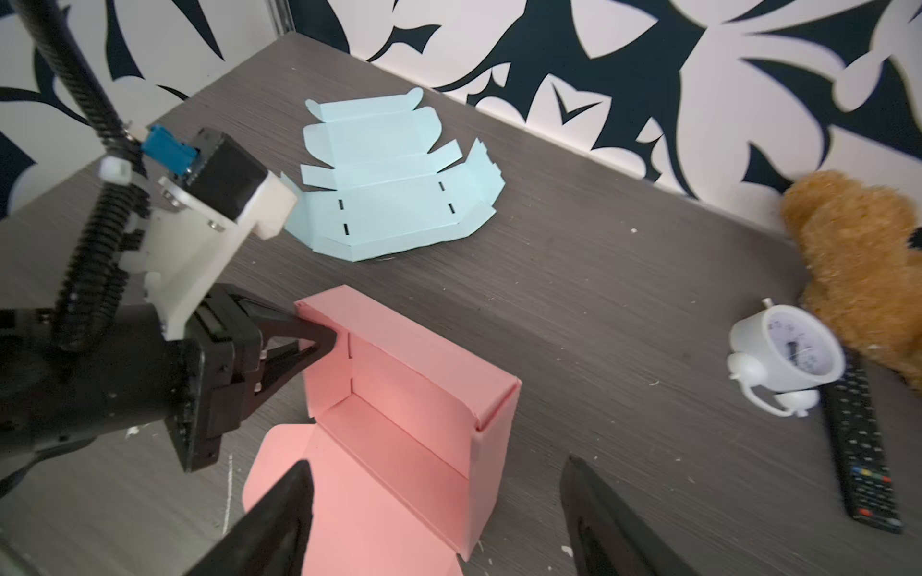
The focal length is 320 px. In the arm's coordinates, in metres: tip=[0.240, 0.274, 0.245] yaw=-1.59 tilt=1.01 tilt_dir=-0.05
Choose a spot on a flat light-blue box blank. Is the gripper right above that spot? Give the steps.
Flat light-blue box blank: at (399, 190)
Going straight down, the gripper lands at: (433, 489)
Error right in the image ≈ -0.056 m
Error up in the image ≈ 0.345 m
Image right, in the arm's axes = (cos(yaw), sin(yaw)) = (cos(-1.59), sin(-1.59)) = (-0.019, -1.000)
Image up, in the arm's axes = (-sin(yaw), cos(yaw)) = (1.000, -0.019)
Move = error right * image right + error up * image up = -0.056 * (-0.019, -1.000) + 0.345 * (1.000, -0.019) = (0.346, 0.049) m
Goal = tip + move = (0.240, 0.274) + (0.346, 0.049) = (0.586, 0.323) m
Length of the move = sqrt(0.346^2 + 0.049^2) = 0.349 m
Lined up (within 0.02 m)? 0.349 >= 0.02, so no
